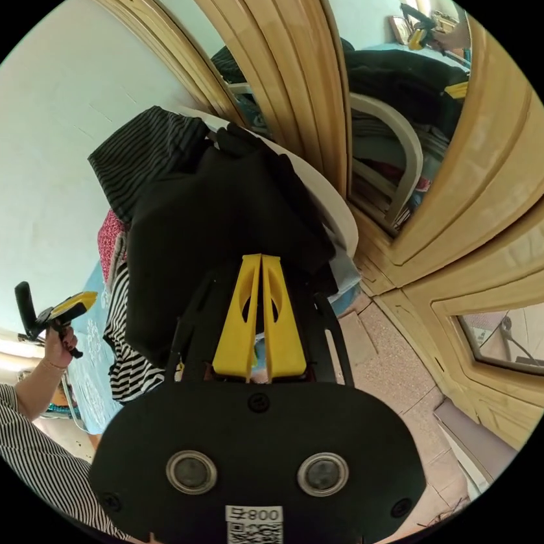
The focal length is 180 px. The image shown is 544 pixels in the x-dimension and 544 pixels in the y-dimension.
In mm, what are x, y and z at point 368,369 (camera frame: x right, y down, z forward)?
(565, 565, 896)

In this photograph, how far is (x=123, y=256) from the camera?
61.3cm

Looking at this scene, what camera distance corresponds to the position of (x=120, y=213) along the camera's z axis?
0.407m

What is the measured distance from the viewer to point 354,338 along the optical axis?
0.951m

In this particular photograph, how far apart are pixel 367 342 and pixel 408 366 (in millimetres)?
305

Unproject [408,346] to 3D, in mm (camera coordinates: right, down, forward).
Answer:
(764, 421, 812)

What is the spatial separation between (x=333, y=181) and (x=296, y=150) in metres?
0.127

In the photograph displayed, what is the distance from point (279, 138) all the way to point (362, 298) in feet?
2.881

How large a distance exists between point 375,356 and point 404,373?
0.737 ft

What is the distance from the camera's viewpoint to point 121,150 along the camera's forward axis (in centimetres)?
40.7

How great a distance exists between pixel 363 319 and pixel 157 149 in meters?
1.219

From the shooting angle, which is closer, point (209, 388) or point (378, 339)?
point (209, 388)

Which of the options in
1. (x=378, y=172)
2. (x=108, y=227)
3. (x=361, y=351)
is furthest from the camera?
(x=361, y=351)

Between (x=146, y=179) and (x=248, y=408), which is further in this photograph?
(x=146, y=179)

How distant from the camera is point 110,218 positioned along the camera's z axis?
667 millimetres

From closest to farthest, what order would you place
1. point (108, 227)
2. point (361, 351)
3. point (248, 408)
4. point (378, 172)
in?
point (248, 408) < point (378, 172) < point (108, 227) < point (361, 351)

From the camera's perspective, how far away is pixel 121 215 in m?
0.409

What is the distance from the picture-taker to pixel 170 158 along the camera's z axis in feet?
1.417

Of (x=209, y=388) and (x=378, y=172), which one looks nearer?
(x=209, y=388)

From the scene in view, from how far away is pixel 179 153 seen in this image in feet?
1.428

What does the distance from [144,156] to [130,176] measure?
0.286 ft

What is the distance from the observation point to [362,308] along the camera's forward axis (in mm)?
949

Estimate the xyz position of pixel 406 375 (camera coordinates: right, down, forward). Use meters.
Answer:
(0.783, 0.600, 0.796)
